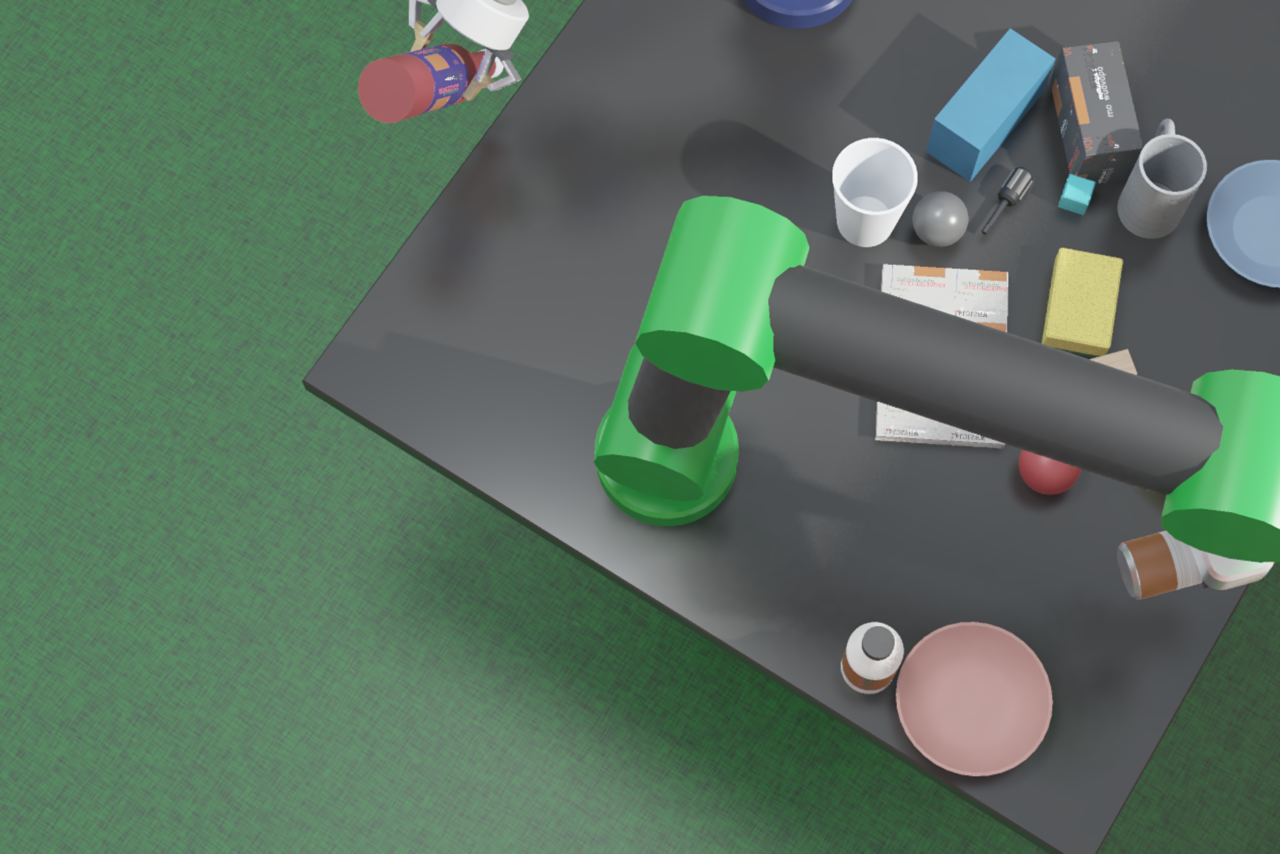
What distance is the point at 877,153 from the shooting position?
2.080 m

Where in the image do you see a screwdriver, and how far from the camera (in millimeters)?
(1010,193), 2133 millimeters

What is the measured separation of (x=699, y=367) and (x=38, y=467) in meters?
1.538

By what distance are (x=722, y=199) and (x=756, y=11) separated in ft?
2.228

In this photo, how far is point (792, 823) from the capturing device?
8.872 feet

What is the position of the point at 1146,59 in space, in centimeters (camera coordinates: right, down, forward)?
(54.2, -39.3, 220.6)

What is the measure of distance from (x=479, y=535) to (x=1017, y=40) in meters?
1.082

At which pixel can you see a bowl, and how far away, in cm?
[974, 699], 198.0 cm

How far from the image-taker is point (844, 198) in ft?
6.697

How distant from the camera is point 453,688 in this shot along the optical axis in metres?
2.768

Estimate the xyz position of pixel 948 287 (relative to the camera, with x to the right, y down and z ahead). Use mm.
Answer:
(315, -143, 2108)

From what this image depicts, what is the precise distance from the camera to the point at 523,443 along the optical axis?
2075mm

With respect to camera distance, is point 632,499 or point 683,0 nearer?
point 632,499

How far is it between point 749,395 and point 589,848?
2.825 ft

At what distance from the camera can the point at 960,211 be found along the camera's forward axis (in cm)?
209.6

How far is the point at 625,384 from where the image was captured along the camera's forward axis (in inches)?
76.43

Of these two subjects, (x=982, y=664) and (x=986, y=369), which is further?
(x=982, y=664)

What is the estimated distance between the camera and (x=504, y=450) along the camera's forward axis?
2073 millimetres

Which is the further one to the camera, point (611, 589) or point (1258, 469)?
point (611, 589)
